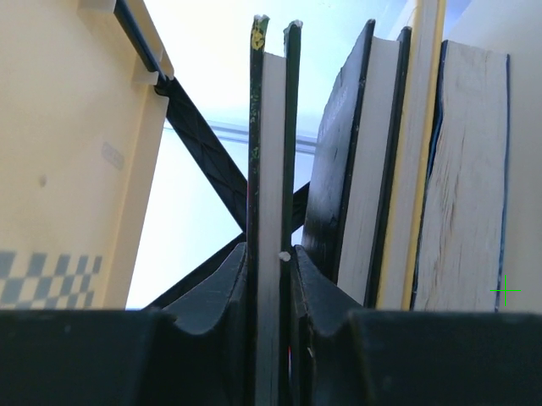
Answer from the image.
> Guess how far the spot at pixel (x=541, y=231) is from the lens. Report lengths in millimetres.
117
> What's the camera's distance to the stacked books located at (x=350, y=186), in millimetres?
140
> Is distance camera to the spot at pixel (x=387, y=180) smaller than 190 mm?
Yes.
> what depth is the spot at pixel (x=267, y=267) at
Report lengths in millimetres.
116
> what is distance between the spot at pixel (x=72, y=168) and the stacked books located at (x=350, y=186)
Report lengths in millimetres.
155
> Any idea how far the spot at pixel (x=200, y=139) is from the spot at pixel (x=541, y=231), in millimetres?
246
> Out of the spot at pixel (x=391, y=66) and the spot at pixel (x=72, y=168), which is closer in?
spot at pixel (x=391, y=66)
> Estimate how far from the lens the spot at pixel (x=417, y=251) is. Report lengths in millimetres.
138
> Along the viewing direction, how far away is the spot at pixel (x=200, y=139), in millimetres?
304
